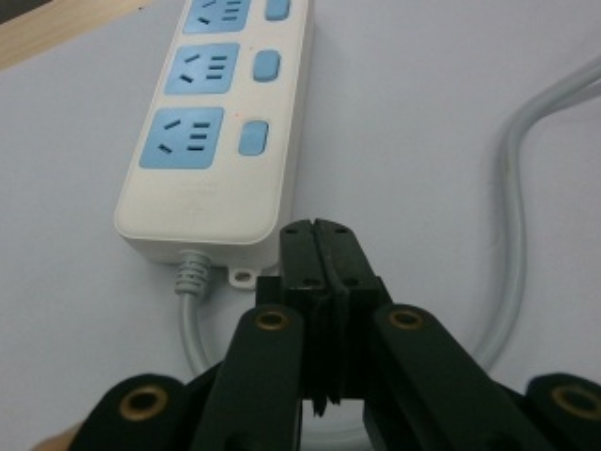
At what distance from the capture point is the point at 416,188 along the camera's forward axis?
18.8 centimetres

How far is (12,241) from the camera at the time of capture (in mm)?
201

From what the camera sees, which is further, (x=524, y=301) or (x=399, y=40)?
(x=399, y=40)

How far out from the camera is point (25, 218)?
0.677 ft

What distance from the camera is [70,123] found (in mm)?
234

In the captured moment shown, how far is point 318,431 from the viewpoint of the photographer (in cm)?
14.2

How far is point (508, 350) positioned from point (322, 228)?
92 millimetres

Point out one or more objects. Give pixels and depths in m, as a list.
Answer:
- white power strip [218,130]: 0.178 m

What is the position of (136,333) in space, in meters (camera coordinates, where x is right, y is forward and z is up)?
(-0.071, 0.173, -0.047)

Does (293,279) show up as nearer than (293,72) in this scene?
Yes

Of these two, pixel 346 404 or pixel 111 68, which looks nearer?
pixel 346 404

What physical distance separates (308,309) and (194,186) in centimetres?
10.3

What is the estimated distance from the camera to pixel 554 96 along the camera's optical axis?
198mm

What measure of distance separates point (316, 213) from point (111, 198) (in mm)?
107

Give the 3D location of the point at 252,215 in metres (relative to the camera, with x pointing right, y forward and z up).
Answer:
(-0.019, 0.158, 0.004)

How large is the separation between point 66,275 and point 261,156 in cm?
11.1

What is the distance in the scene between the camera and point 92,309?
0.180 meters

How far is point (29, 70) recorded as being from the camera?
26.1cm
